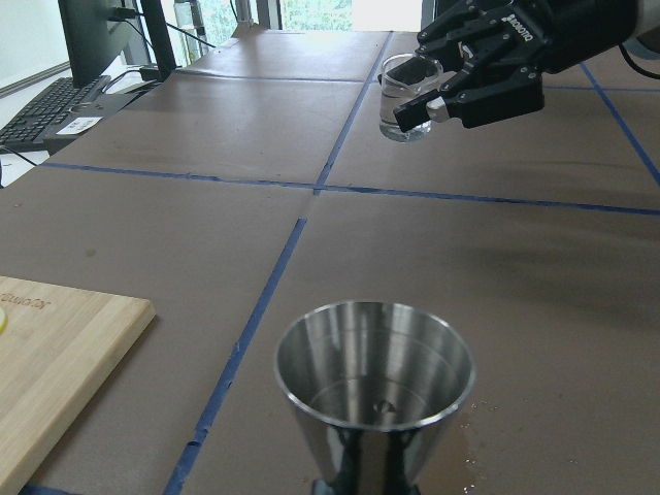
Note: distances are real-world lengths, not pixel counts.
### What's the spatial distance between the spot at pixel <529, 427> and the spot at pixel <205, 217>?
0.39 m

### Taking 0.31 m as the threshold, is the spot at pixel <205, 217> beyond it from the camera?
yes

### Tell me how far into the scene the spot at pixel <529, 427> sits, measured from the camera.
0.32 m

### Does the spot at pixel <530, 223> or the spot at pixel <508, 424> sit farther from the camera?
the spot at pixel <530, 223>

### How far is the spot at pixel <175, 83> away from the spot at pixel <530, 223>?
0.73 m

### What's the range from the camera to the spot at pixel <175, 83>?
0.94 m

